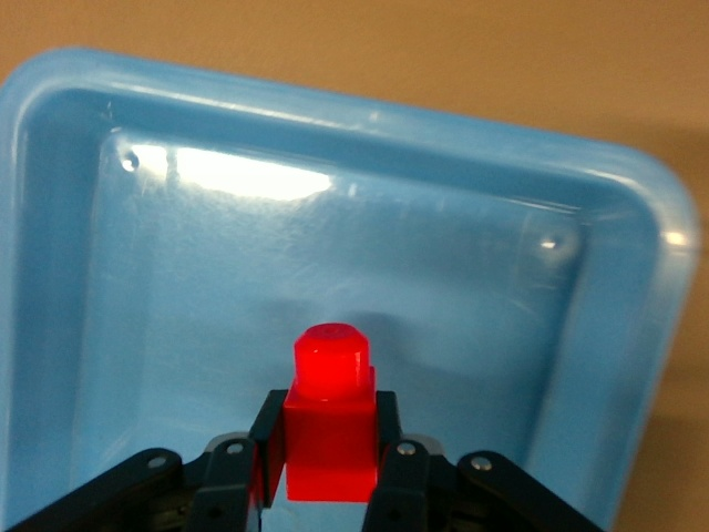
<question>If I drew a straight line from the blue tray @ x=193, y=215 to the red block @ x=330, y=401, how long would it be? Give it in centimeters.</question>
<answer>approx. 10.5cm</answer>
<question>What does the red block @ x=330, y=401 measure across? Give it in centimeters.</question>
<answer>approx. 3.0cm</answer>
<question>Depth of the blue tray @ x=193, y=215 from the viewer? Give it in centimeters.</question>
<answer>approx. 19.1cm</answer>
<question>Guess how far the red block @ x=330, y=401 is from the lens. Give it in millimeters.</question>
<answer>approx. 144mm</answer>
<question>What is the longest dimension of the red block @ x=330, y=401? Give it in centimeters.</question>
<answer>approx. 6.0cm</answer>
